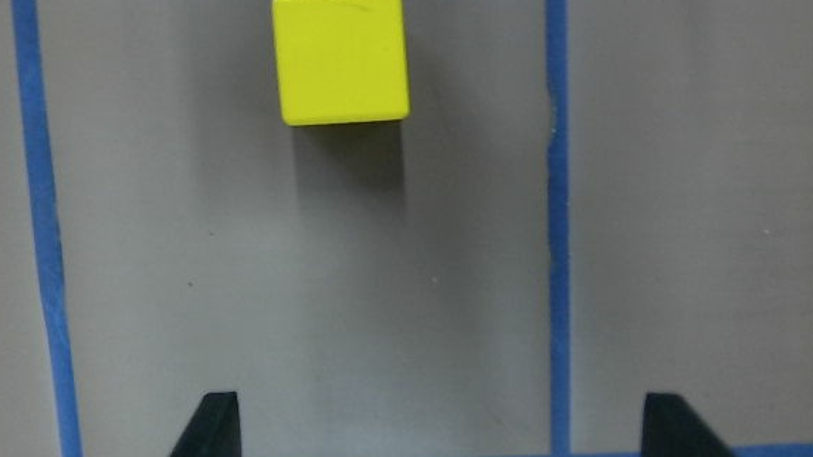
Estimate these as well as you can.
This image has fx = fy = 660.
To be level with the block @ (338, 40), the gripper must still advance 11.3 cm.
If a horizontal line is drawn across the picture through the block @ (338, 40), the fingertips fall below it.
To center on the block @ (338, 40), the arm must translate left.
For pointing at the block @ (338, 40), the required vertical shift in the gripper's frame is up.
